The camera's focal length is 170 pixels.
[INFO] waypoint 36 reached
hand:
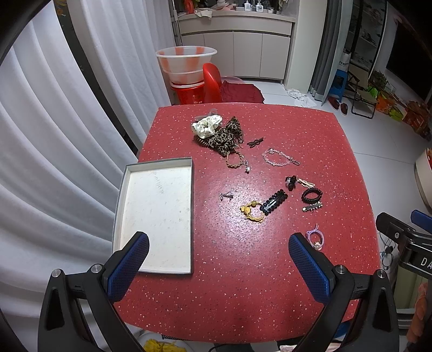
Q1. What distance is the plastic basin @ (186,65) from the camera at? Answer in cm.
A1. 92.3 centimeters

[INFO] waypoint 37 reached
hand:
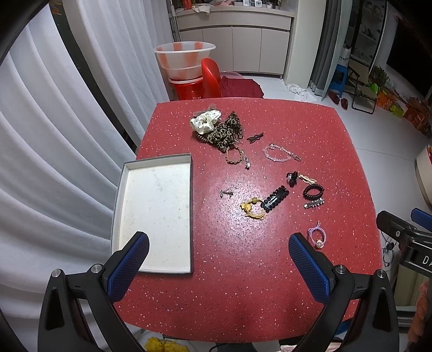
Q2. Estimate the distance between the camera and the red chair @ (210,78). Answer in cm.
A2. 79.0 centimeters

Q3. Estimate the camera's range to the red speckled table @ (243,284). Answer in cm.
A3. 31.8 centimeters

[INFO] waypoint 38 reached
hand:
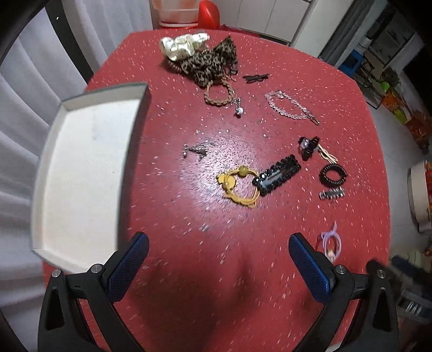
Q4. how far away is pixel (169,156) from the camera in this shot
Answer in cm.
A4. 22.3 centimeters

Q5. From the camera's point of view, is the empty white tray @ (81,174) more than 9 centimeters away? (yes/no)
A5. yes

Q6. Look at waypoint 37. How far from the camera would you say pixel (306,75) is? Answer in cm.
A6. 135.1 centimeters

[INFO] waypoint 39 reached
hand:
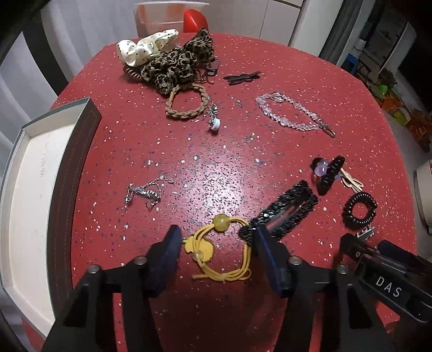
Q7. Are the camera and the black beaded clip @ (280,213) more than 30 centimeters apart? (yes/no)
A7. no

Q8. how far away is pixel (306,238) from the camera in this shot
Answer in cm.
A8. 13.3 centimeters

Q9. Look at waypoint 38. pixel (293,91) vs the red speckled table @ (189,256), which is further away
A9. pixel (293,91)

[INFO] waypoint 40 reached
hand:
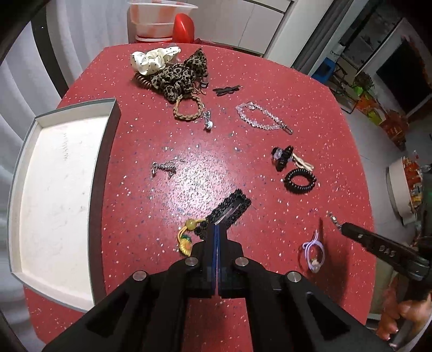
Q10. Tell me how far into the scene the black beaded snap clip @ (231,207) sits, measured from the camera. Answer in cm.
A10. 21.3 centimeters

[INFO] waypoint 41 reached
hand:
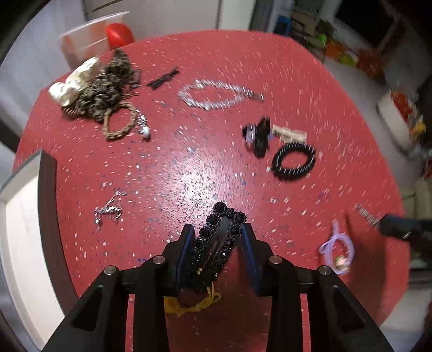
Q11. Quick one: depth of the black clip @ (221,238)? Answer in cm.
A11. 12.0 centimeters

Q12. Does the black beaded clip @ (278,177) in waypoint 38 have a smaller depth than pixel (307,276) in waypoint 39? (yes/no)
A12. no

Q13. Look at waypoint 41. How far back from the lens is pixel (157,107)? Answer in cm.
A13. 18.8 centimeters

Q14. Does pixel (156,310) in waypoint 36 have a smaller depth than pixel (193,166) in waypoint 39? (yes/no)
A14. no

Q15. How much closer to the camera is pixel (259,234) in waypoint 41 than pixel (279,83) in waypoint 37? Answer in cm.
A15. 140.8 centimeters

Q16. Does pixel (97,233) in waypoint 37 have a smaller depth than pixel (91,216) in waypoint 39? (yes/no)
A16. no

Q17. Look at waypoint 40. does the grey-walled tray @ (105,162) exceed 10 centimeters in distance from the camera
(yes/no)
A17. yes

